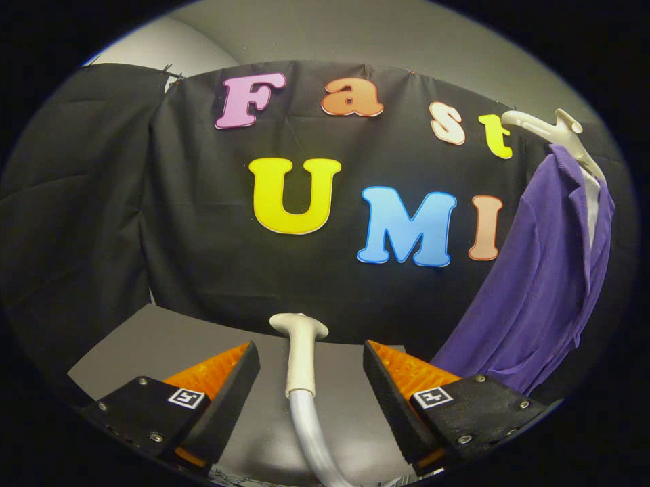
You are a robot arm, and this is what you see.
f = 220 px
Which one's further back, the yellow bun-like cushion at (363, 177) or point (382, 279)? No yellow bun-like cushion in view, so I can't say.
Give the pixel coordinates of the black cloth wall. (196, 236)
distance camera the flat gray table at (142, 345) About 0.232 m from the camera.
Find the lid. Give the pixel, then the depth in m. No lid in view, so I can't say.
